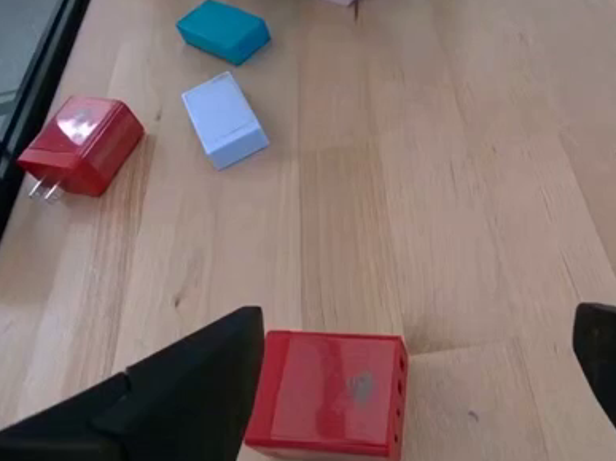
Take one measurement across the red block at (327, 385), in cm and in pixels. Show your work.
Physical size ≈ 4.6 cm
Endpoints: (322, 459), (332, 332)
Size in pixels = sqrt((332 - 322)^2 + (459 - 332)^2) = 127 px
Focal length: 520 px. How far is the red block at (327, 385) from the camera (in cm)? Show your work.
Depth = focal length * physical size / size in pixels = 520 * 4.6 / 127 = 18.8 cm
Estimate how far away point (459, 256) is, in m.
0.244
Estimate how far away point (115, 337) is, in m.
0.255
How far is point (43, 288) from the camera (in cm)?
28.1
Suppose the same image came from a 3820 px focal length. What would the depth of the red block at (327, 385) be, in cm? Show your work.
Depth = focal length * physical size / size in pixels = 3820 * 4.6 / 127 = 138.4 cm
